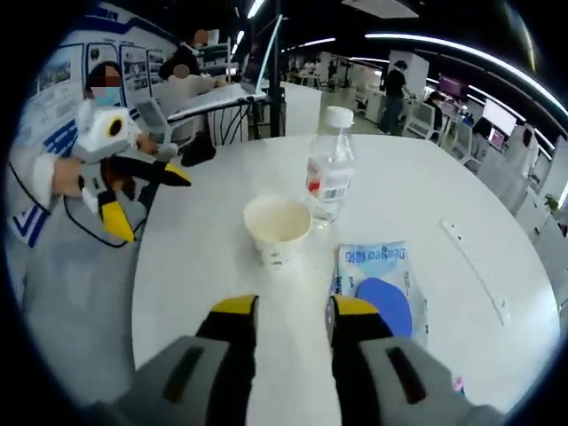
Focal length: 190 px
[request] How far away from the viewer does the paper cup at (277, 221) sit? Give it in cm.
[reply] About 22.3 cm
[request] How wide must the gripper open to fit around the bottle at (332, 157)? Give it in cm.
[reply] About 5.5 cm
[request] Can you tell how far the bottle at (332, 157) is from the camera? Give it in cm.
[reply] About 20.1 cm
